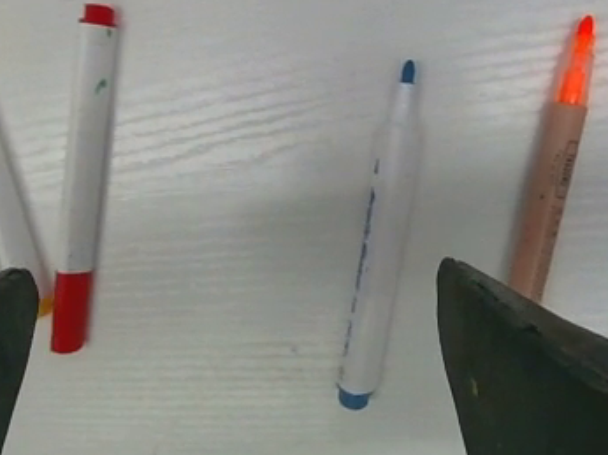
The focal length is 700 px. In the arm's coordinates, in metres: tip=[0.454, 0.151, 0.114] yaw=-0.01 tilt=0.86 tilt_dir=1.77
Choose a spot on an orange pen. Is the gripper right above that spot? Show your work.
Orange pen: pixel (549, 178)
Going straight down, the gripper lands at: (303, 238)
Gap right in the image ≈ 0.076 m
Gap up in the image ≈ 0.020 m
Image right, in the arm's axes = (cos(yaw), sin(yaw)) = (cos(-0.01), sin(-0.01)) = (1.000, -0.010)
Image up, in the arm's axes = (-sin(yaw), cos(yaw)) = (0.010, 1.000)
Move = gap right · image right + gap up · image up = 0.076 · (1.000, -0.010) + 0.020 · (0.010, 1.000) = (0.076, 0.019) m
New position = tip + move = (0.454, 0.151) + (0.076, 0.019) = (0.530, 0.170) m
Length of the move = √(0.076² + 0.019²) = 0.078 m
Lined up (within 0.02 m)? 0.078 ≥ 0.02, so no
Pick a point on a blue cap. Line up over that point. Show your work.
Blue cap: pixel (354, 401)
Going straight down, the gripper lands at: (303, 238)
Gap right in the image ≈ 0.017 m
Gap up in the image ≈ -0.054 m
Image right, in the arm's axes = (cos(yaw), sin(yaw)) = (cos(-0.01), sin(-0.01)) = (1.000, -0.010)
Image up, in the arm's axes = (-sin(yaw), cos(yaw)) = (0.010, 1.000)
Move = gap right · image right + gap up · image up = 0.017 · (1.000, -0.010) + (-0.054) · (0.010, 1.000) = (0.016, -0.054) m
New position = tip + move = (0.454, 0.151) + (0.016, -0.054) = (0.470, 0.097) m
Length of the move = √(0.016² + (-0.054)²) = 0.056 m
Lined up already (within 0.02 m)? 0.056 ≥ 0.02, so no
